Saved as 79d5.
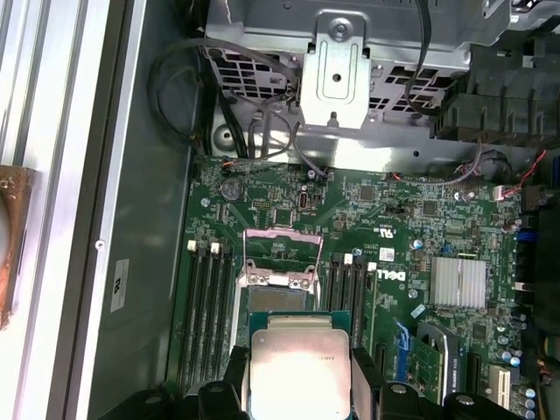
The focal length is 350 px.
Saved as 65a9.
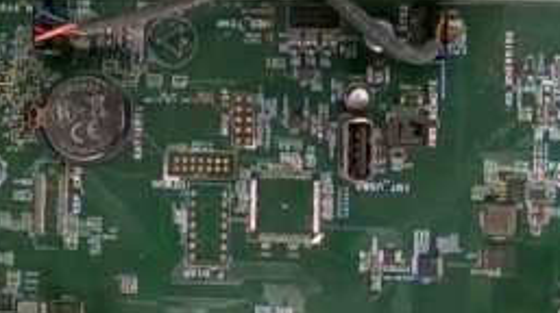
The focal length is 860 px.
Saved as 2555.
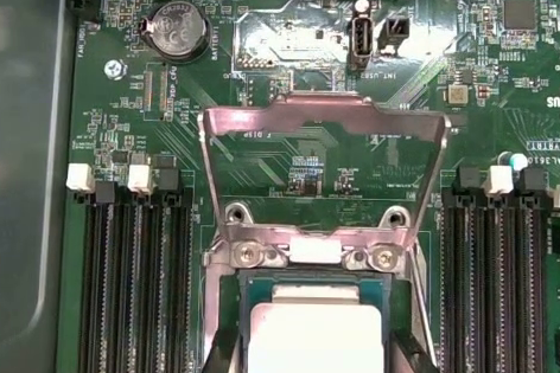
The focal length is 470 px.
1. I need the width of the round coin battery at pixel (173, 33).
1 inch
